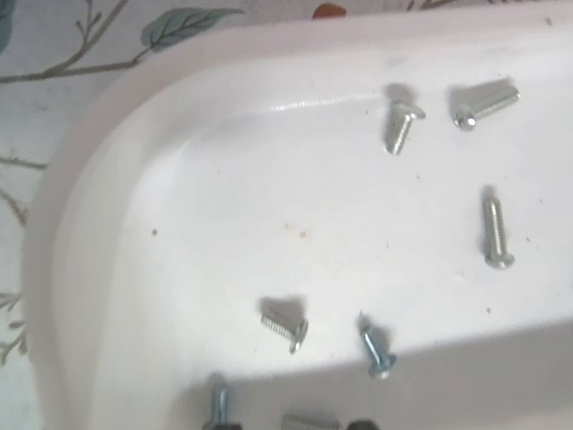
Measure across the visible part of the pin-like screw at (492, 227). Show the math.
Actual span: about 2.6 cm
Endpoints: (484, 194), (502, 268)
Apparent span = sqrt((502 - 484)^2 + (268 - 194)^2) = 76 px
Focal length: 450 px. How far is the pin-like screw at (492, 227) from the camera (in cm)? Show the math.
Distance from the camera = focal length * actual span / apparent span = 450 * 2.6 / 76 = 15.4 cm
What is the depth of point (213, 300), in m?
0.148
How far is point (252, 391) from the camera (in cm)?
15.6
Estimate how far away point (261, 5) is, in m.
0.137
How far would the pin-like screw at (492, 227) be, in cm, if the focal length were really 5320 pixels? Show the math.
Distance from the camera = focal length * actual span / apparent span = 5320 * 2.6 / 76 = 182.0 cm
